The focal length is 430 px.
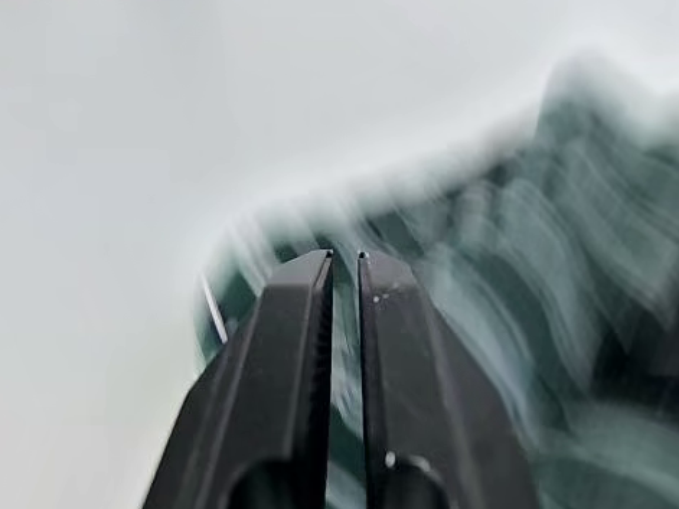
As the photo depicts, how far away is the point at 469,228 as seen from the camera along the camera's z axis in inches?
6.51

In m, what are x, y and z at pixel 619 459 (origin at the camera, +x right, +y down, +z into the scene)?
(0.074, 0.054, 0.115)

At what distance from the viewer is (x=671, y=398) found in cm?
12.6

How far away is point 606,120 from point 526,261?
0.379 ft

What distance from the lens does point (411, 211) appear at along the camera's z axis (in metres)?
0.169

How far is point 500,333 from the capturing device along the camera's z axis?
139 millimetres

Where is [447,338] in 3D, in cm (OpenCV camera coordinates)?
(1.6, 1.3, 6.6)

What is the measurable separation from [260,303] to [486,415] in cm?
3.8

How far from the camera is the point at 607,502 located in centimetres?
10.8

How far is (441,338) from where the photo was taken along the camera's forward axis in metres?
0.065

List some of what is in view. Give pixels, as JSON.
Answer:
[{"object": "blurred cloth", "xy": [586, 247]}]

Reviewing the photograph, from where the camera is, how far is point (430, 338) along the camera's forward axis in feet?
0.212

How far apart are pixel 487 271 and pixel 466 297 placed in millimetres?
15

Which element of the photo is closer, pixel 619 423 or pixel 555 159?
pixel 619 423

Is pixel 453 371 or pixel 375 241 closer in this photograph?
pixel 453 371

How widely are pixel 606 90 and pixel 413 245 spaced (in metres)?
0.170

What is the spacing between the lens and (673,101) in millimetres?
234

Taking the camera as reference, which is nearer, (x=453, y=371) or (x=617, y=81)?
(x=453, y=371)
